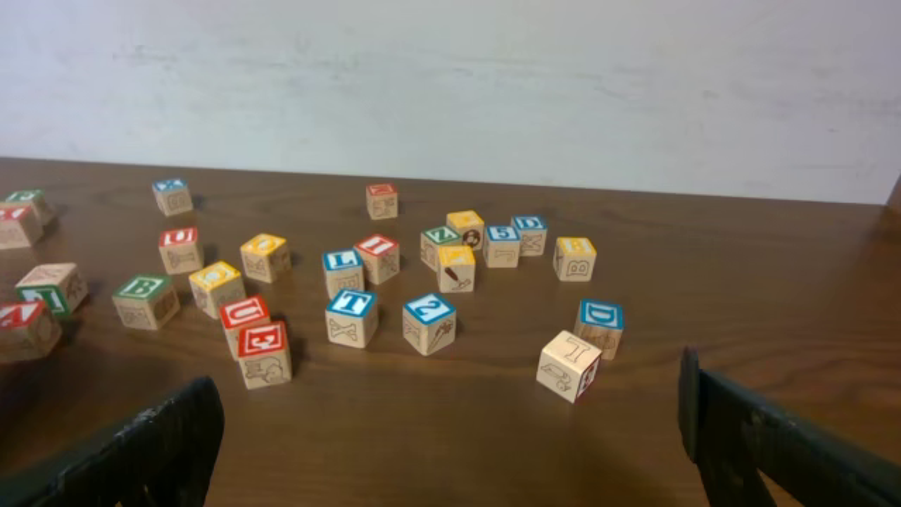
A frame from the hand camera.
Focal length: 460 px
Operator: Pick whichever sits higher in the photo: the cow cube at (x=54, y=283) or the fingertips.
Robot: The cow cube at (x=54, y=283)
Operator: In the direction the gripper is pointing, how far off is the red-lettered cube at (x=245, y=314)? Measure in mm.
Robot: 204 millimeters
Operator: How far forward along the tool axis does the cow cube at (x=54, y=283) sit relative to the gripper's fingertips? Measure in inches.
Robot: 9.1 inches
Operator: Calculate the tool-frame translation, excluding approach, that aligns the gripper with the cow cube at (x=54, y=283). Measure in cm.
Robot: 30.3 centimeters to the left, 9.5 centimeters down
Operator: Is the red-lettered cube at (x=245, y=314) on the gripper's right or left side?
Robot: Left
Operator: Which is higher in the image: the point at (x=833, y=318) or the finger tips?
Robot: The point at (x=833, y=318)
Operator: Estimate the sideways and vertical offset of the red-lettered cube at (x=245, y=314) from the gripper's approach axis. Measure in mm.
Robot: 144 millimeters to the left, 104 millimeters down
